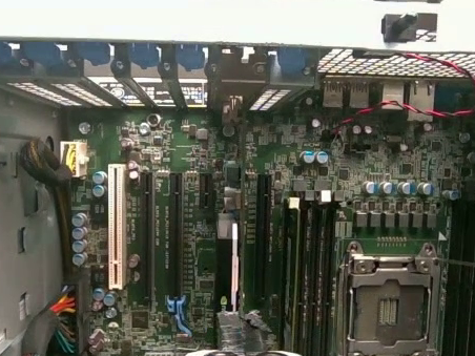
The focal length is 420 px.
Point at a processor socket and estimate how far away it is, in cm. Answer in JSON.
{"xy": [388, 305], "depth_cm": 30.4}
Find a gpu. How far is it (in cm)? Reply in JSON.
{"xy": [234, 257], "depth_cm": 22.4}
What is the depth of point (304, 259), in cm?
29.7
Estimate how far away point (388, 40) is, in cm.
14.2
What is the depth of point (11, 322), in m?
0.222
